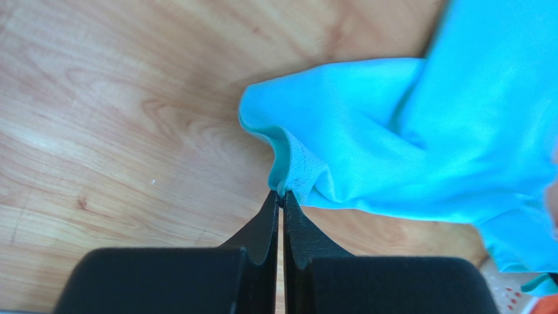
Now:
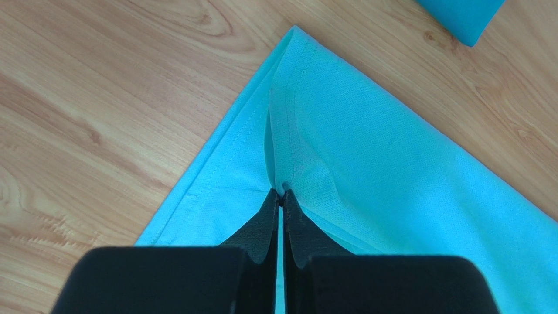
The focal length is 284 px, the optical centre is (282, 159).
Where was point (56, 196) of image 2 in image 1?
out of view
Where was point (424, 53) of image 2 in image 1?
out of view
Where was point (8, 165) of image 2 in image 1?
out of view
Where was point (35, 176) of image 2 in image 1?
out of view
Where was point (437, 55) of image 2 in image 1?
out of view
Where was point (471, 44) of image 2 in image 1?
out of view
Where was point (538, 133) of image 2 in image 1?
out of view
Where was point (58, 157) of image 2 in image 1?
out of view
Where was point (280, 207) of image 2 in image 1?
on the gripper
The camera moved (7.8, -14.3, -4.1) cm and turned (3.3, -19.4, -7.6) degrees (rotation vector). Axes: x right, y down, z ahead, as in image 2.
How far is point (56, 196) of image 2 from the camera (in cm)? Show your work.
In image 1: out of view, so can't triangulate
Depth by eye ≈ 21.4 cm
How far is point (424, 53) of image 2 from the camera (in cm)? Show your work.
In image 1: out of view, so can't triangulate
Depth by eye ≈ 20.2 cm
